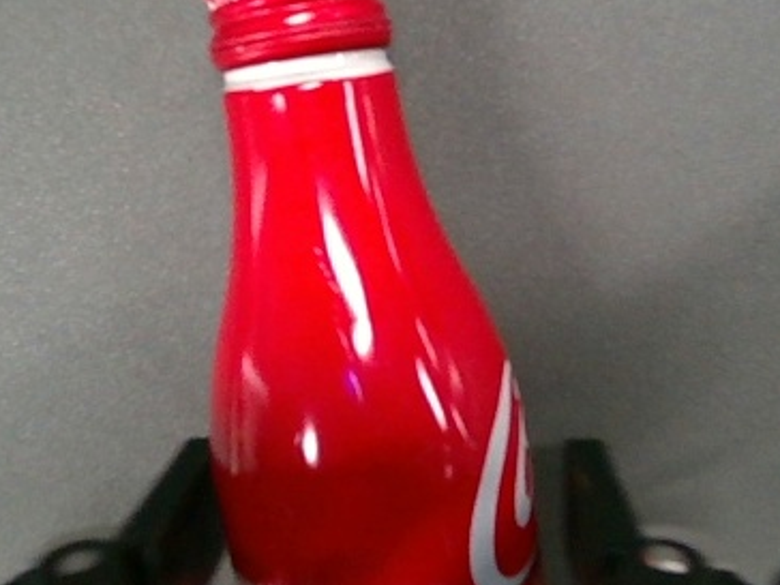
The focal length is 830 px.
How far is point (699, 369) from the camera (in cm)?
16.1
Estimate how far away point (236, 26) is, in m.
0.12
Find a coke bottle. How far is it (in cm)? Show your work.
Location: (371, 457)
Edge pixels: (219, 343), (485, 308)
Size in pixels = √((485 - 219)² + (343 - 308)²) = 268 px
Physical size ≈ 4.1 cm
Depth = focal length · physical size / size in pixels = 830 · 4.1 / 268 = 12.7 cm
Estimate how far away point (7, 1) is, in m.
0.16
